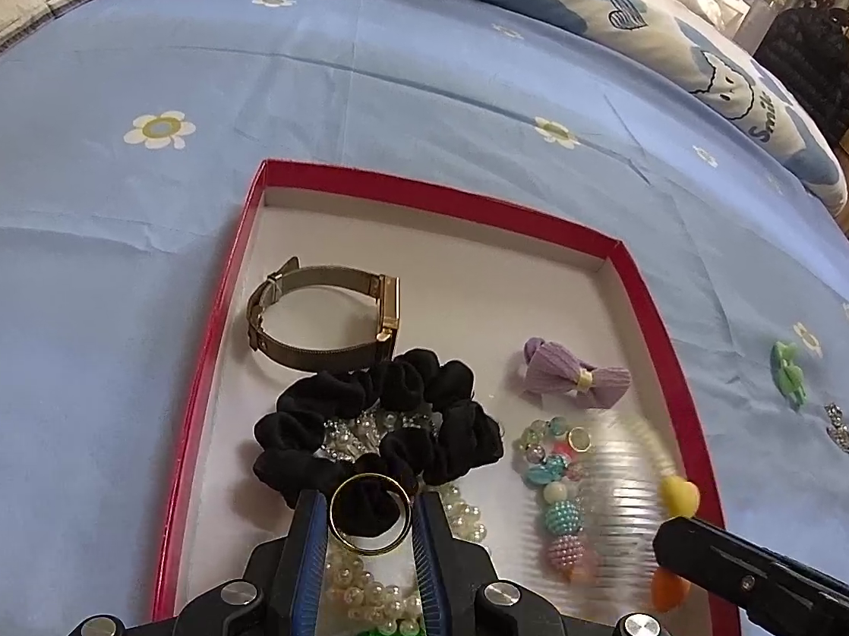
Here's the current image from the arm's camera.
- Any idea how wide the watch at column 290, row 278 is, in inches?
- Maybe 2.4 inches.
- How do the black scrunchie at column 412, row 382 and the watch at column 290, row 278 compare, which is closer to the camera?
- The black scrunchie sits closer.
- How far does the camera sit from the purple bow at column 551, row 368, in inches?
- It's roughly 7.4 inches from the lens.
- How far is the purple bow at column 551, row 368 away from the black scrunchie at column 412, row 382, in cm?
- Estimated: 6.7 centimetres.
